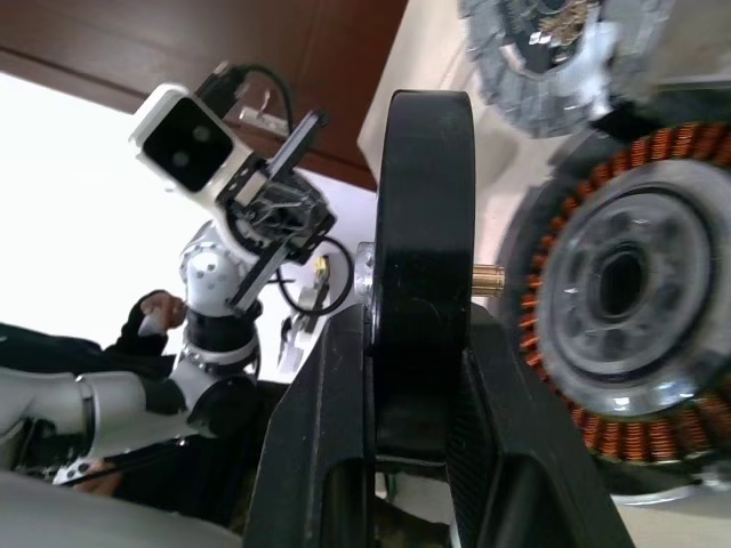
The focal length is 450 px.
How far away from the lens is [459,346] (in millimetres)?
70

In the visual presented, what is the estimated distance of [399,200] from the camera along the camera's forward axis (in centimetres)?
7.3

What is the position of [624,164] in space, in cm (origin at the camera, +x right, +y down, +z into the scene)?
(8.2, -3.4, 13.8)

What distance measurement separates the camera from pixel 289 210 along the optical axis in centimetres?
26.4

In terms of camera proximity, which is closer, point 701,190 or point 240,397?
point 701,190

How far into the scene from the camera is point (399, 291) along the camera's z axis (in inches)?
2.73

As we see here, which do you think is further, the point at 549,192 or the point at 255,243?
the point at 255,243

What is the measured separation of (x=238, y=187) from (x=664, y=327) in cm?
21.6

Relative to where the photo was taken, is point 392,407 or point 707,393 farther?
point 707,393

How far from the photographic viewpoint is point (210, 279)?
0.35m

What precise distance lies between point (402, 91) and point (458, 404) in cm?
5.8

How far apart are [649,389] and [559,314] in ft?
0.14

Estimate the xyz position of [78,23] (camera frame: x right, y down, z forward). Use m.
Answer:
(-0.623, -0.555, 0.987)

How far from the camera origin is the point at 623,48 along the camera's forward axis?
13.1 cm

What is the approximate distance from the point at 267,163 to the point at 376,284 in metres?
0.21

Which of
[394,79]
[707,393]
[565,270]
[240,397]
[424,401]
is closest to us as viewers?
[424,401]

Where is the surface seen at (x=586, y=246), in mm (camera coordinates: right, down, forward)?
(76, -9, 150)

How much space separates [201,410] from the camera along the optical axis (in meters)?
0.36

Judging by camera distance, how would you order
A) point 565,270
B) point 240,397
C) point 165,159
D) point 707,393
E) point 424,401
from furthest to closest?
point 240,397 > point 165,159 > point 565,270 > point 707,393 > point 424,401

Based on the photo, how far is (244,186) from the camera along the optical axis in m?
0.26

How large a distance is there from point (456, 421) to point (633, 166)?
10.8cm

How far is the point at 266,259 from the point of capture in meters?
0.27

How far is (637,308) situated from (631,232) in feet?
0.08
